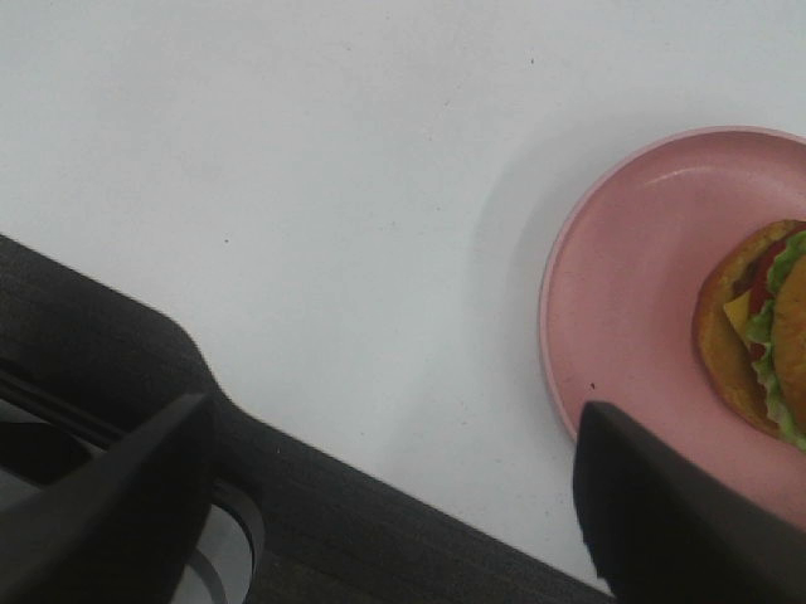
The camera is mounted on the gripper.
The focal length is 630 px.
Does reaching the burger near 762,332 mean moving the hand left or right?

Right

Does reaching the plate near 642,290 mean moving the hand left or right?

Right

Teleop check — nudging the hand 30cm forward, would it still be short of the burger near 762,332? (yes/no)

No

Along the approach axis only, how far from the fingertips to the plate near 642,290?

19.3cm

